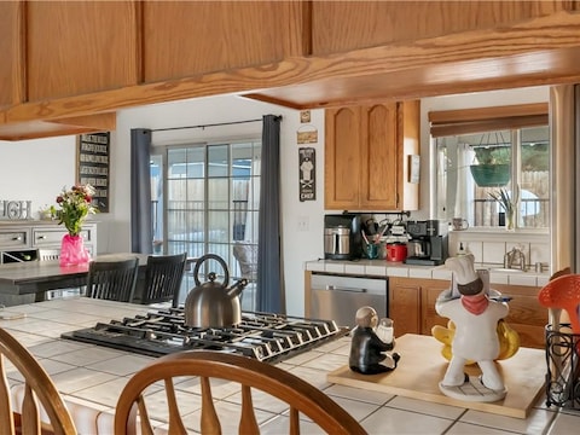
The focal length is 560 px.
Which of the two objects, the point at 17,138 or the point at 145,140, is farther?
the point at 145,140

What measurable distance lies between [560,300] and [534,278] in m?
2.48

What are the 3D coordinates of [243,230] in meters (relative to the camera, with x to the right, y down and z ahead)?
(-0.45, 0.12, 5.47)

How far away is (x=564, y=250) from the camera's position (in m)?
2.01

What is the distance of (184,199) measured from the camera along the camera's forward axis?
5930 mm

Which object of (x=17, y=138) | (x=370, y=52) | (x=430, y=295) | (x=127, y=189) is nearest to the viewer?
(x=370, y=52)

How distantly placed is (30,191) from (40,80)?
4.69 metres

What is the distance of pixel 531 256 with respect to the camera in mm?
3982

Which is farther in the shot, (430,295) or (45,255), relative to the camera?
(45,255)

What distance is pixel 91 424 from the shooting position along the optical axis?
1195mm

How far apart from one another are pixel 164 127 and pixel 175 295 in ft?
8.64

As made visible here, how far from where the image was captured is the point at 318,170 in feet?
16.1

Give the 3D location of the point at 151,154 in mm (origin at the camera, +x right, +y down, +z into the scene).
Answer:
(-1503, -689, 6082)

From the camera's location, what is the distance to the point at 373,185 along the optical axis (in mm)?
4254

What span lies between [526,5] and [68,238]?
152 inches

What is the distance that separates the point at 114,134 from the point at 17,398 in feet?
18.0

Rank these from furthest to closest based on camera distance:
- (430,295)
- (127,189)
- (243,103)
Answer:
(127,189) > (243,103) > (430,295)

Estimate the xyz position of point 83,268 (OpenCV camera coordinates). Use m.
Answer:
(-1.42, 0.35, 3.87)

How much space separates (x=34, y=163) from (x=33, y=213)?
520mm

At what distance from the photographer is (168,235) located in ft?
19.9

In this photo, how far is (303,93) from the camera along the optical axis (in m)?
1.39

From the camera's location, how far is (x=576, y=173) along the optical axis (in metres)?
2.01

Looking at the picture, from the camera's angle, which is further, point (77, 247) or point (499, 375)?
point (77, 247)
